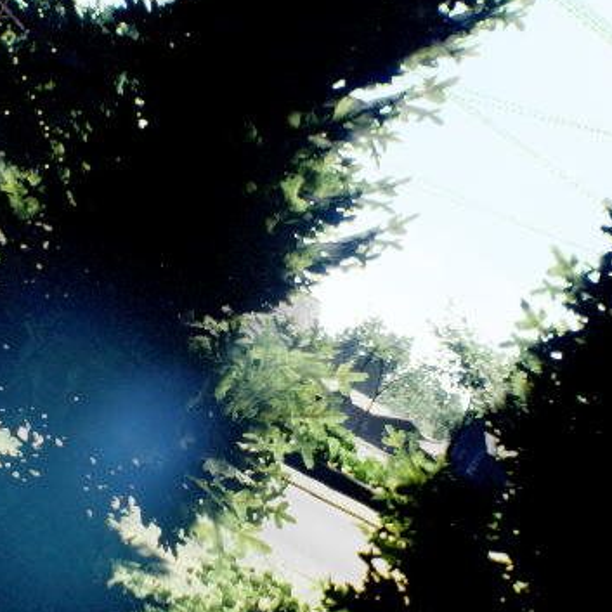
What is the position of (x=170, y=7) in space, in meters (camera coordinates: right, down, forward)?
(-1.09, -2.29, 4.64)

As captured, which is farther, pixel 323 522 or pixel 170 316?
pixel 323 522

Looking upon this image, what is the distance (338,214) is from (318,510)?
49.9 ft

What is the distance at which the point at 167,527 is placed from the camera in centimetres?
434

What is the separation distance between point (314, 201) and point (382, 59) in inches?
50.1

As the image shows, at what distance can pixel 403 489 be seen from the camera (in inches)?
228

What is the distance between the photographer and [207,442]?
4.52 meters

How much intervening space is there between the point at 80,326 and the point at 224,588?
296cm

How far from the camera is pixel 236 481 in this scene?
4.93 metres

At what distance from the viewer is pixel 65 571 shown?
13.0 feet

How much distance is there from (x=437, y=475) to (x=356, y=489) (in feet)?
62.9

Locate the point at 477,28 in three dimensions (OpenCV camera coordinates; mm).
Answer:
(1513, -2483, 5946)

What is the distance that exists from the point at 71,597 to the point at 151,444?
1.39 metres

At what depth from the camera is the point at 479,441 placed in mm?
69544

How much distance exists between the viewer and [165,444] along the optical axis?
4.14m

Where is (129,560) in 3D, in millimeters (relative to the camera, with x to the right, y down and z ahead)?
(-1616, 2359, 4648)

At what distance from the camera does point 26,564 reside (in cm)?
369

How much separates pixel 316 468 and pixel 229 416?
2036cm

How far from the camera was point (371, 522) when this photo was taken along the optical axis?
2064cm
